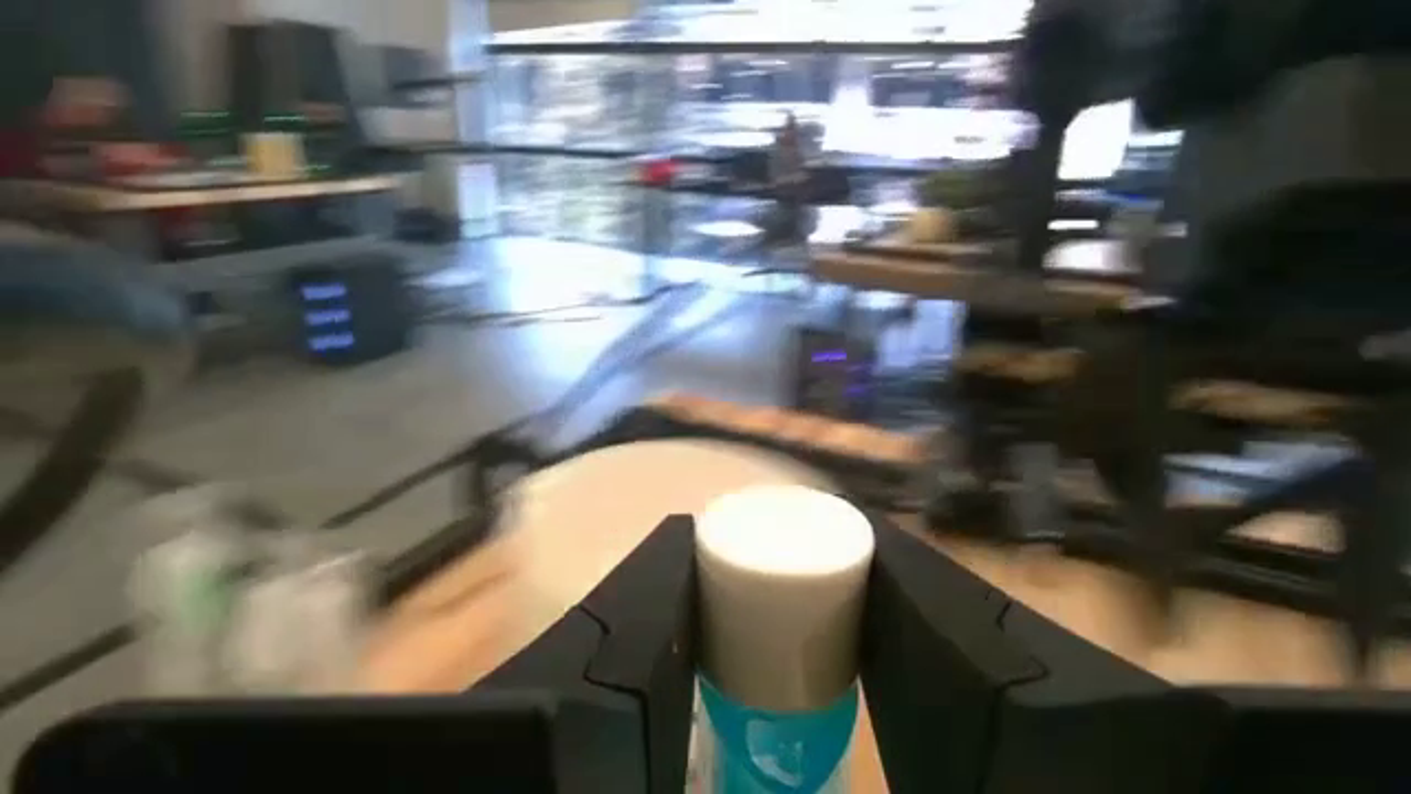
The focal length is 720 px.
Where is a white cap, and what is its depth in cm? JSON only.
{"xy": [785, 541], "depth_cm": 8.7}
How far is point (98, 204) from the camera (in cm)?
271.0
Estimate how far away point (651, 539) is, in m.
0.093
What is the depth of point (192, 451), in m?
2.611
